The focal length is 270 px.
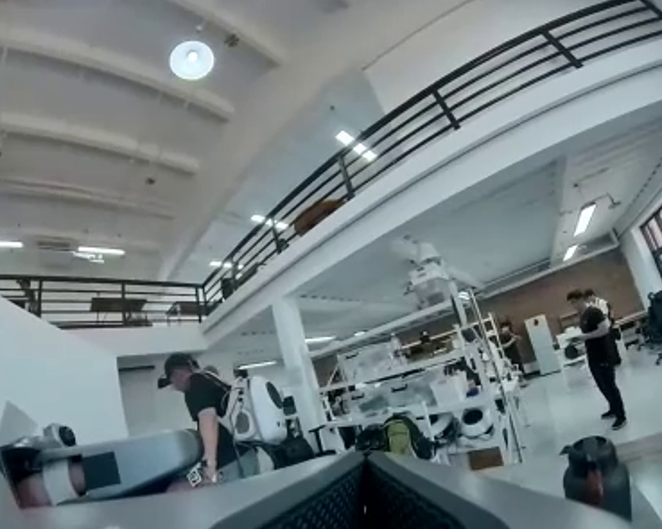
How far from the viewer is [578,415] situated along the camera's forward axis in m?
2.210

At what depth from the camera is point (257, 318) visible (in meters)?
3.860

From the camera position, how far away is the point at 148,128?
182.41 inches

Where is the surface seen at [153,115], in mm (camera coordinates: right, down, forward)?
(-3232, -2787, 4453)

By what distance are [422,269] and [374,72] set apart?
2.710 m

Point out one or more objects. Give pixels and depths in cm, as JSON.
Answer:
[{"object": "bottle", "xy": [596, 474], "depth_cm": 22.9}]

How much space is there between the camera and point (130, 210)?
5.982 m

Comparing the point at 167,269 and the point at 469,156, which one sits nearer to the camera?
the point at 469,156

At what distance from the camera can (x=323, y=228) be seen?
2.787 meters

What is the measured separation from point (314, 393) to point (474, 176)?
2712mm

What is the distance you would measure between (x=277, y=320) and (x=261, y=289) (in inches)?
19.57

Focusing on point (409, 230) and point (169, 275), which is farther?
point (169, 275)

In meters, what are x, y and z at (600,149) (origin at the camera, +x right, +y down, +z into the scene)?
(2.544, -1.297, 1.891)

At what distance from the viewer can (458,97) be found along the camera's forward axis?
7.652ft

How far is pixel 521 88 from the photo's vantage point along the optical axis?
1.884 metres

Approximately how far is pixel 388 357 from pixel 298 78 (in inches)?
160.25

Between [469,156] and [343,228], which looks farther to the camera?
[343,228]

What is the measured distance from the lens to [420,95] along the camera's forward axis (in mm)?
2502
